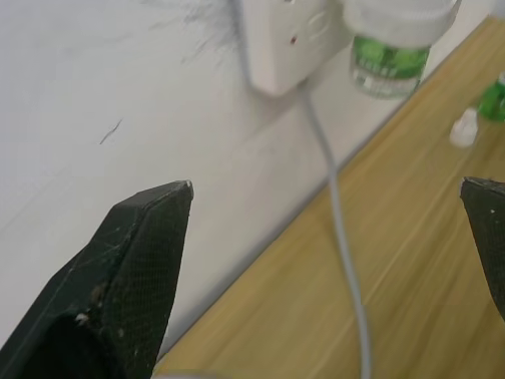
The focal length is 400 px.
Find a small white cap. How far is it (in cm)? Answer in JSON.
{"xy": [464, 128], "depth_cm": 44.1}
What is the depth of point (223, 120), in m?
0.258
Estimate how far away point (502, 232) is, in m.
0.084
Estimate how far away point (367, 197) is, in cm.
40.3
